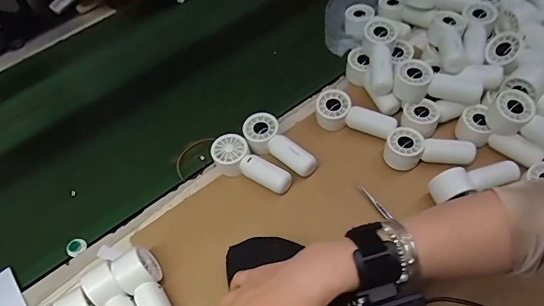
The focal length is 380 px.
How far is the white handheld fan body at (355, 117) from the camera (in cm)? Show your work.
Opposite edges: (316, 100), (387, 138)
Real span ≈ 10.9 cm
Span in the image = √((387 - 316)² + (138 - 100)²) = 81 px
Depth = focal length × real span / span in the image = 380 × 10.9 / 81 = 51.1 cm
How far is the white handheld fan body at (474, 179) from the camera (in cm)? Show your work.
Opposite edges: (428, 191), (517, 164)
Real span ≈ 11.2 cm
Span in the image = √((517 - 428)² + (191 - 164)²) = 93 px
Depth = focal length × real span / span in the image = 380 × 11.2 / 93 = 45.8 cm
